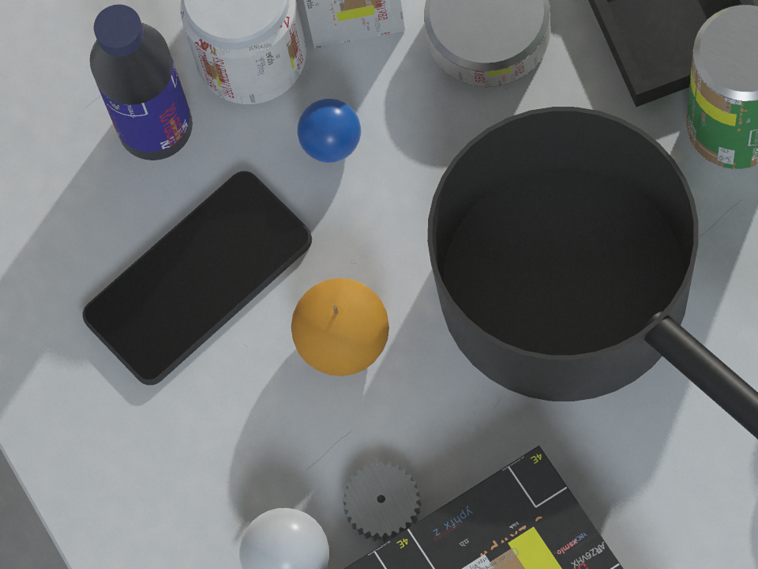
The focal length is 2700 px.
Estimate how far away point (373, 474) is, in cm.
172.9
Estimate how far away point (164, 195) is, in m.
1.82
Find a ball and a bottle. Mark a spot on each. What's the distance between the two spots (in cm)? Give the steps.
Ball: at (328, 130), depth ≈ 178.3 cm
Bottle: at (139, 84), depth ≈ 172.1 cm
Offset in the image plane ≈ 12.3 cm
Depth offset = 178.3 − 172.1 = 6.2 cm
Straight-line distance = √(offset in the image plane² + depth offset²) = √(12.3² + 6.2²) = 13.8 cm
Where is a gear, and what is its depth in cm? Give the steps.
Location: (377, 491)
Edges: (348, 520), (412, 480)
Size in pixels = √((412 − 348)² + (520 − 480)²) = 75 px
True size ≈ 4.8 cm
Distance from the camera = focal length × true size / size in pixels = 2700 × 4.8 / 75 = 172.8 cm
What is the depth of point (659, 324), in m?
1.67
